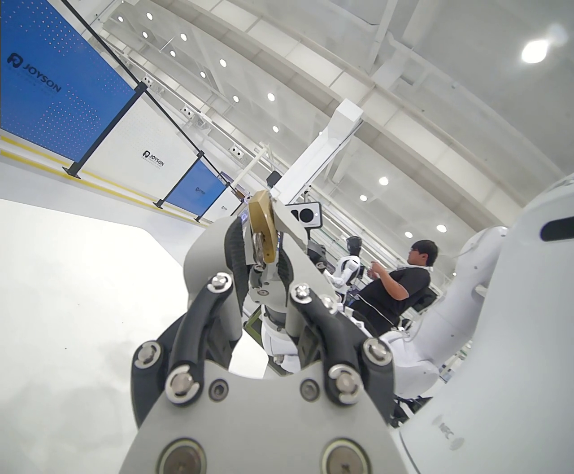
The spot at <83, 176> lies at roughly 2.1 meters from the camera.
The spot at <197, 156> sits 3.3 meters from the camera.
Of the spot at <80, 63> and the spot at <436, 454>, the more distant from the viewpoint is the spot at <80, 63>.
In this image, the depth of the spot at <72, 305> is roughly 0.3 meters.
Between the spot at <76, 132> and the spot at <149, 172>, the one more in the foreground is the spot at <76, 132>.
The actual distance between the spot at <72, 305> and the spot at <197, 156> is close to 3.4 meters.
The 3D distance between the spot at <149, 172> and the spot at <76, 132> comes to 1.0 meters.
